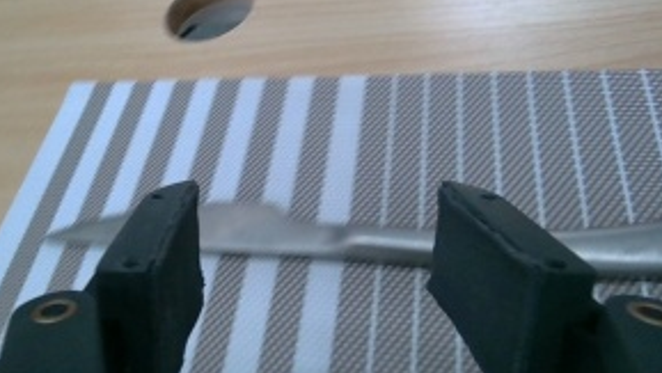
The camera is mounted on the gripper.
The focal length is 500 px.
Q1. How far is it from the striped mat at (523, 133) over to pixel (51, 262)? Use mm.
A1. About 188 mm

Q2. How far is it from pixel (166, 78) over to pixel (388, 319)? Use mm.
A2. About 155 mm

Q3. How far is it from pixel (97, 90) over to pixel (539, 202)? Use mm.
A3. About 204 mm

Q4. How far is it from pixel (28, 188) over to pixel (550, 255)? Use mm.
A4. About 216 mm

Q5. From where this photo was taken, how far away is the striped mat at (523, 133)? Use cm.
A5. About 19.1 cm

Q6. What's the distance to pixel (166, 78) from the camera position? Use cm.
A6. About 23.5 cm

